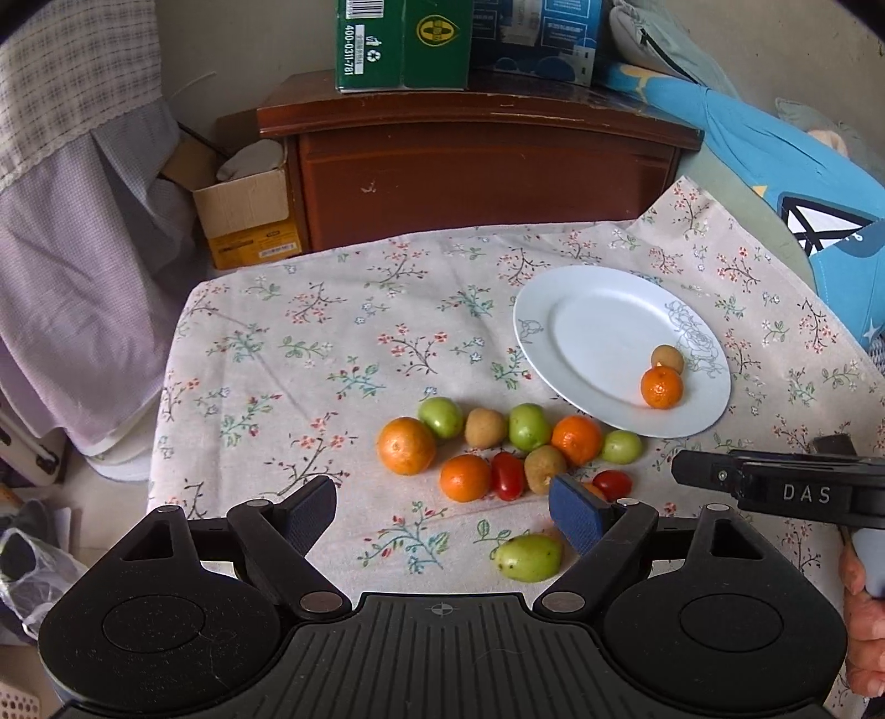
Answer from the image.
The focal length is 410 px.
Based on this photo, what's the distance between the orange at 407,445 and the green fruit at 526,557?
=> 93 millimetres
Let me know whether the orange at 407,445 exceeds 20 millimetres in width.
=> yes
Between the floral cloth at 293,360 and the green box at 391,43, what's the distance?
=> 283 millimetres
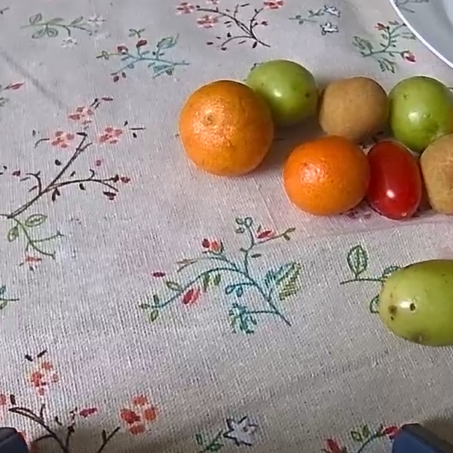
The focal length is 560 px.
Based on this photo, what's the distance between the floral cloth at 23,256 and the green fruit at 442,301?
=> 140 millimetres
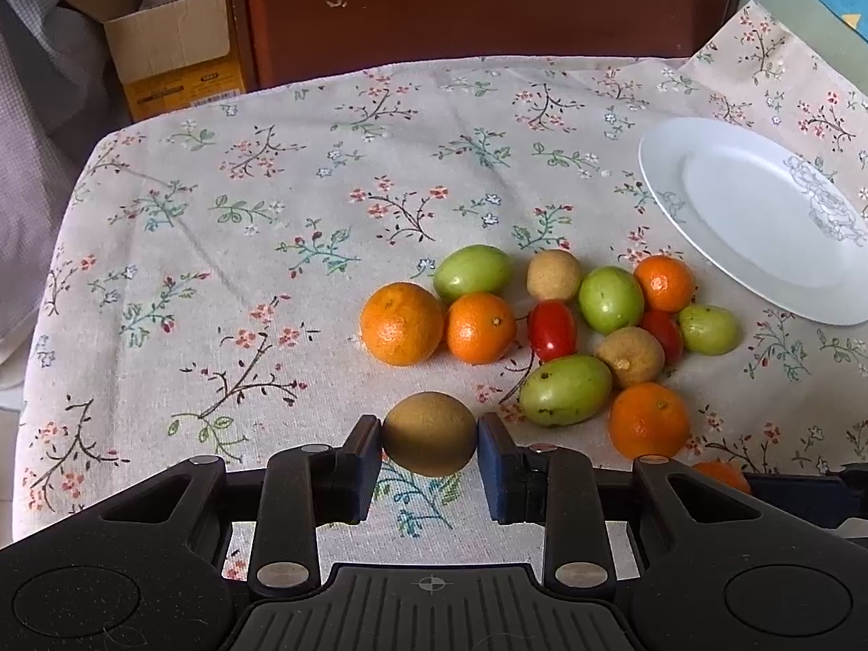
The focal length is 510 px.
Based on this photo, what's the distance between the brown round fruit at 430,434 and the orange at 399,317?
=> 63 millimetres
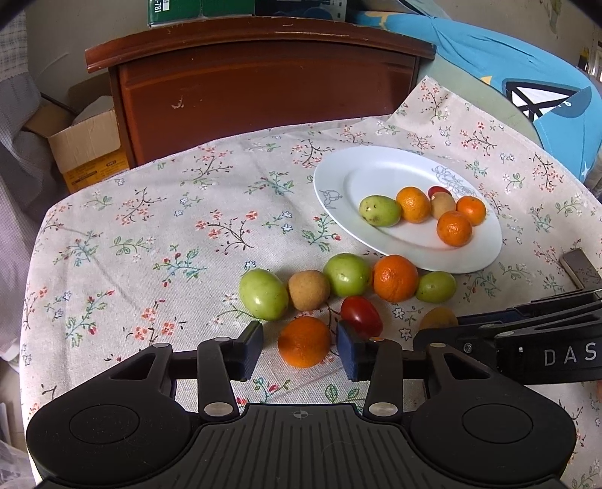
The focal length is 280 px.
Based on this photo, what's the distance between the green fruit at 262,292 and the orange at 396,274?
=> 86 millimetres
